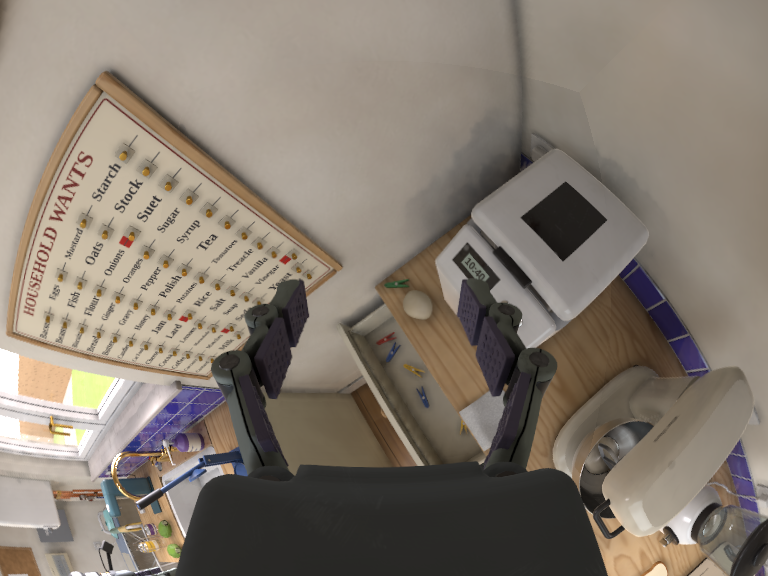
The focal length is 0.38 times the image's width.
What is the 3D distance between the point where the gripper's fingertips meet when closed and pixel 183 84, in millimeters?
352

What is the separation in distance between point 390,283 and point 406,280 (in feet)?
0.15

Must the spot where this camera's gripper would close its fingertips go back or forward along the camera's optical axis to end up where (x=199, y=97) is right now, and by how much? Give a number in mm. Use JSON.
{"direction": "forward", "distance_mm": 107}

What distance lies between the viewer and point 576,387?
1.828 ft

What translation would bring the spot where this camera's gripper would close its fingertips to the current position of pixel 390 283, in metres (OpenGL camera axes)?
(0.018, 0.023, -0.663)

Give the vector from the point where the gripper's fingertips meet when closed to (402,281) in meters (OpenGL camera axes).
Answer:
(0.051, 0.028, -0.652)

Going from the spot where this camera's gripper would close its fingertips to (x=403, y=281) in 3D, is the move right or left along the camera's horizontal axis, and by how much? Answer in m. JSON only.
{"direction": "right", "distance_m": 0.054}

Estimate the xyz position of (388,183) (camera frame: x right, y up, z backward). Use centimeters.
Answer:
(0.9, 20.7, -54.7)

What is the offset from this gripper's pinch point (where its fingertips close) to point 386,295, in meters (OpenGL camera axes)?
(0.007, -0.011, -0.667)

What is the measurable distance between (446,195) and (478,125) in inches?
7.67

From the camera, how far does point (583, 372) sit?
1.841ft

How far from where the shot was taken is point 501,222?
0.43 meters

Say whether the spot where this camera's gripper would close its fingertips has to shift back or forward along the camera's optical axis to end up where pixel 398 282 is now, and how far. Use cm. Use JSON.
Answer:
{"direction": "forward", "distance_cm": 65.5}

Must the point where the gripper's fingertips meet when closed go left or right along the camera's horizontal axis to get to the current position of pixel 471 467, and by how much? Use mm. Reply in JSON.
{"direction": "right", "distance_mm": 18}

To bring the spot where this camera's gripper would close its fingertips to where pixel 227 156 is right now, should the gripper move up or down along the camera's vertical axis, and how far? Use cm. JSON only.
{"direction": "up", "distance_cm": 19.3}

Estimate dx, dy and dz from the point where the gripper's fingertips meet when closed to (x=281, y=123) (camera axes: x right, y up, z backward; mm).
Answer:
(-142, 239, -201)

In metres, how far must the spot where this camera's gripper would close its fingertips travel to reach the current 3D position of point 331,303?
0.67

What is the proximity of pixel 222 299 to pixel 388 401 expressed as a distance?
0.52m

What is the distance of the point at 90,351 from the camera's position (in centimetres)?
37.8

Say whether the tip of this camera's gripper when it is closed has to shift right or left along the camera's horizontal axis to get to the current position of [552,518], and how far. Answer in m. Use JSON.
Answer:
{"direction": "right", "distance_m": 0.029}
